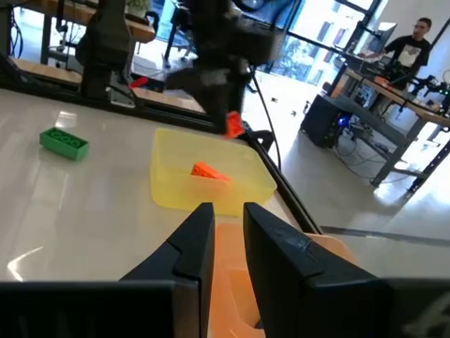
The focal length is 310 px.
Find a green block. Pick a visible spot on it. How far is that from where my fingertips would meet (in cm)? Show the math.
Where the fingertips would meet: at (235, 218), depth: about 10.9 cm
Green block: at (63, 144), depth: about 44.7 cm
Forward = object depth - fingertip depth = 44.7 - 10.9 = 33.8 cm
Right of the fingertips: about -22.1 cm
Down from the fingertips: about -5.1 cm
Straight-line distance = sqrt(forward^2 + right^2 + down^2) = sqrt(33.8^2 + (-22.1)^2 + (-5.1)^2) = 40.7 cm
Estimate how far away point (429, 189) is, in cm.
349.7
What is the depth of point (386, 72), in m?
3.460
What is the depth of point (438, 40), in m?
3.389
